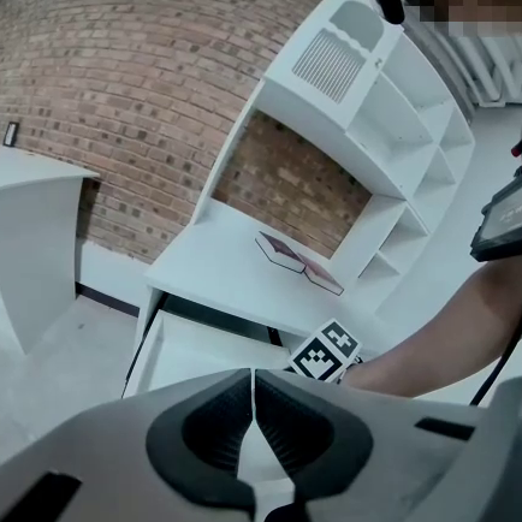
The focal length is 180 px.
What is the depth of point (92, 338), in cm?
76.2
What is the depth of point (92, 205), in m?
0.723
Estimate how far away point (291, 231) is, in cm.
93.5
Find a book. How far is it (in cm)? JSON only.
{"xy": [316, 273], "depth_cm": 72.7}
